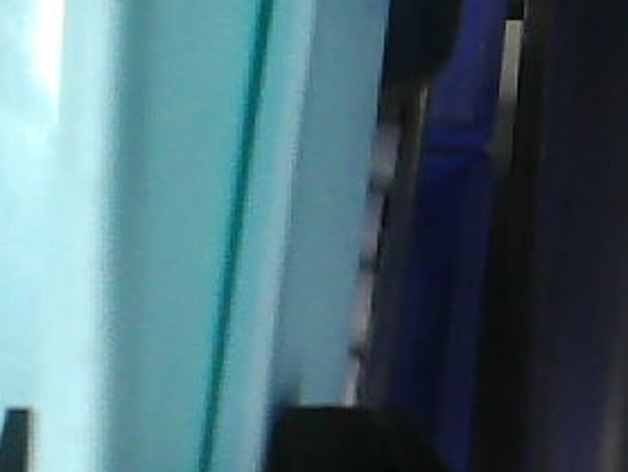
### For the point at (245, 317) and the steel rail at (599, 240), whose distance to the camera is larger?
It would be the steel rail at (599, 240).

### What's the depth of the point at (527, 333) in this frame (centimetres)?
35.1 cm from the camera.

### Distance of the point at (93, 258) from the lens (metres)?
Estimated at 0.072 m.

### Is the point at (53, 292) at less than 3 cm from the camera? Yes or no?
No

